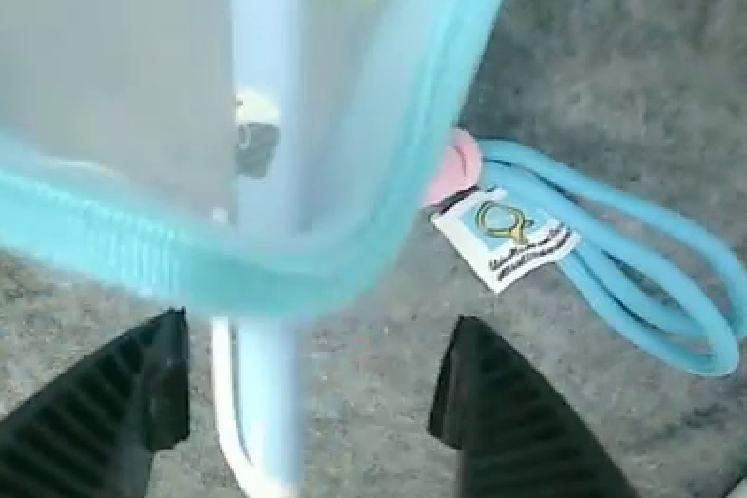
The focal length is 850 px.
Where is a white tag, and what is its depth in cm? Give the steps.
Location: (502, 236)
Opposite edges: (467, 264), (532, 208)
Size in the image = sqrt((532 - 467)^2 + (264 - 208)^2) = 86 px
Actual size ≈ 2.2 cm
Depth = focal length * actual size / size in the image = 850 * 2.2 / 86 = 21.7 cm
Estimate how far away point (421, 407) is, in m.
0.24
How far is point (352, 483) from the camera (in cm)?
25.2
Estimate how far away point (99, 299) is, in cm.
22.9
